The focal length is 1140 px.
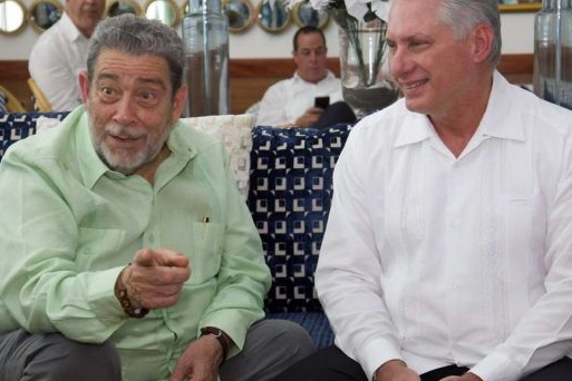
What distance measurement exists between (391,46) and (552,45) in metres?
1.15

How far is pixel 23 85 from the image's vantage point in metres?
7.30

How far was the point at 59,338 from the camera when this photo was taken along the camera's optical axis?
2.13m

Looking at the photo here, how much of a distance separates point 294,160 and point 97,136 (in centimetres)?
74

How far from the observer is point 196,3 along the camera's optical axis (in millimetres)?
3409

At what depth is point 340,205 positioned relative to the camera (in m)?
2.33

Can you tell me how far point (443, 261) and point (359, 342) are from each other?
0.23 m

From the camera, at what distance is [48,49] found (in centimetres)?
546

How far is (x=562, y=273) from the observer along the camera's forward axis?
6.97ft

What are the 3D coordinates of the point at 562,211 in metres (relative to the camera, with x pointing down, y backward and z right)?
(0.04, -2.15, 0.52)

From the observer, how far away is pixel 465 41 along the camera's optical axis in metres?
2.21

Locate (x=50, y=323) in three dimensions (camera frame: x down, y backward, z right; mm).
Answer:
(249, -2133, -440)

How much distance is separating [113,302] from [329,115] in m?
2.32

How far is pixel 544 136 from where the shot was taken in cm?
222

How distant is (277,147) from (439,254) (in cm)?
82

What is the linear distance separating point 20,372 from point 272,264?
0.88 m

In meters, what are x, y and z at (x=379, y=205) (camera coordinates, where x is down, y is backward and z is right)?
(0.03, -2.31, 0.19)

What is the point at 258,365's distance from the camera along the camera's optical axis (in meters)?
2.34
